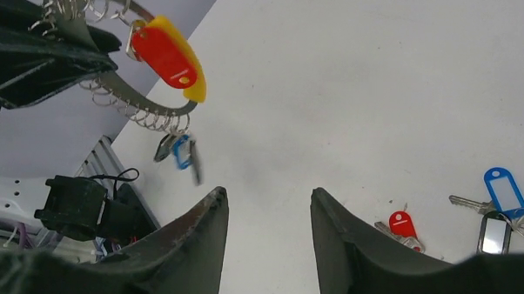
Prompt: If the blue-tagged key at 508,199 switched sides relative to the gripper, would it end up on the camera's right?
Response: no

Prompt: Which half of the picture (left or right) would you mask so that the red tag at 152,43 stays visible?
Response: right

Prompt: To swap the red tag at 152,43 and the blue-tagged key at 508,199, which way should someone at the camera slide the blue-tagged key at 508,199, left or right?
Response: left

